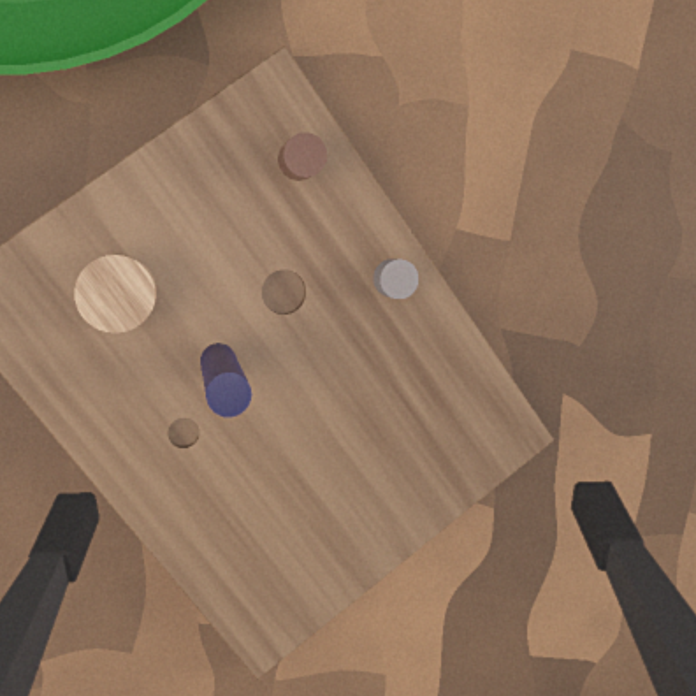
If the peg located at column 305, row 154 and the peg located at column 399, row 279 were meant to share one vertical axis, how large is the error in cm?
4.6
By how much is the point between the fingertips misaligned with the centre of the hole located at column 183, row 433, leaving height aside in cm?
3.0
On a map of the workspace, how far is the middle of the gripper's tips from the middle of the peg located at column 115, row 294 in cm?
5.9
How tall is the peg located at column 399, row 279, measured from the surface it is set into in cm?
0.9
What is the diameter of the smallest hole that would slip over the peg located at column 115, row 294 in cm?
2.1
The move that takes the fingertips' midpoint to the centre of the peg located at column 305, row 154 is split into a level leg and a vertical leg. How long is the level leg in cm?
7.5
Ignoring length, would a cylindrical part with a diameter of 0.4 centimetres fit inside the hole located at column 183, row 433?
yes
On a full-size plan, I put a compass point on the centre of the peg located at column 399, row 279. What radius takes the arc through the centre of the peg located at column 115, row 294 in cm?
8.2
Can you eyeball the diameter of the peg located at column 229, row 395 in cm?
1.1
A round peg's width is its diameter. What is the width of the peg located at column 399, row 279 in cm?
1.2
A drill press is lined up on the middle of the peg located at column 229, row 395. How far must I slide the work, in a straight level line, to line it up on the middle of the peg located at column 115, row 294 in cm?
3.5
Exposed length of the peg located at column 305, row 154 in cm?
1.3
